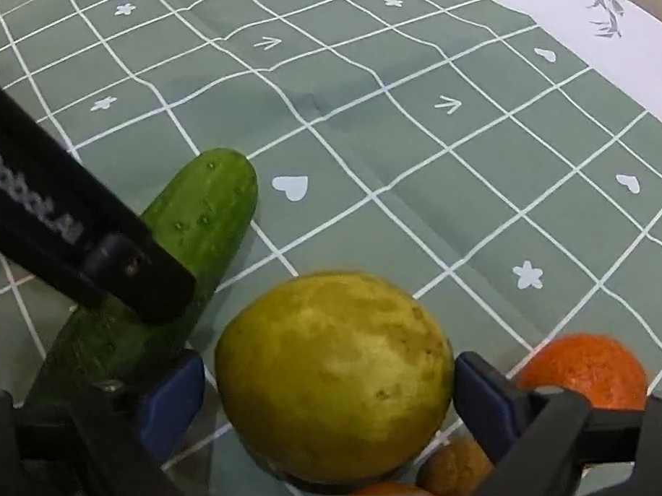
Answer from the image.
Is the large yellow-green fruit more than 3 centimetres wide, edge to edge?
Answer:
yes
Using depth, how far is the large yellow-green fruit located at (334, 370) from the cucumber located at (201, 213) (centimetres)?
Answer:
8
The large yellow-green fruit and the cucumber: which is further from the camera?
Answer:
cucumber
